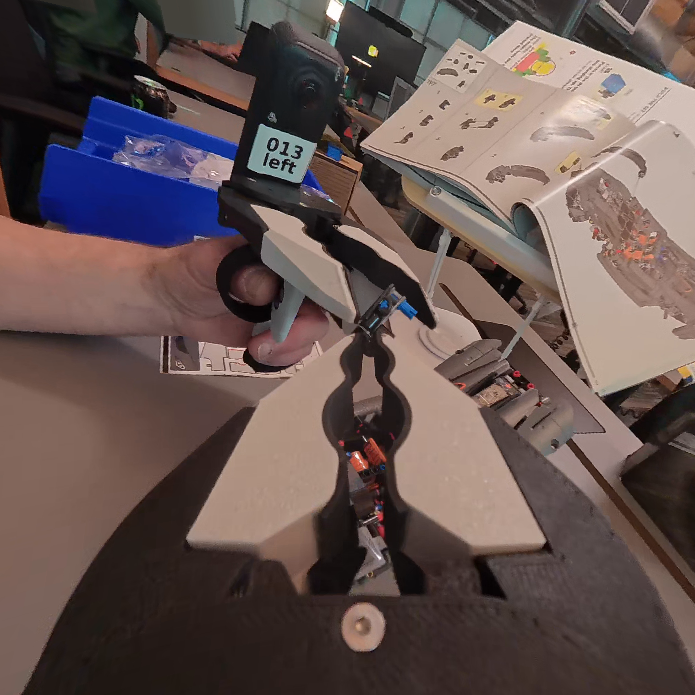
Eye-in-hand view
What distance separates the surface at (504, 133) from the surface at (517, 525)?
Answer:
0.491 metres
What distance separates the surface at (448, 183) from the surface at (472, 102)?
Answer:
0.130 metres
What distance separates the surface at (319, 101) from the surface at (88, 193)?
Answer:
0.271 metres
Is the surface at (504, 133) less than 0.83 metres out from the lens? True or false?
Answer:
true
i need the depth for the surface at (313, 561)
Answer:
0.072 metres
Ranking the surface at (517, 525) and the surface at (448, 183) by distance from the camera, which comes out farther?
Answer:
the surface at (448, 183)
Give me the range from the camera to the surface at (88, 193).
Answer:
0.380 metres
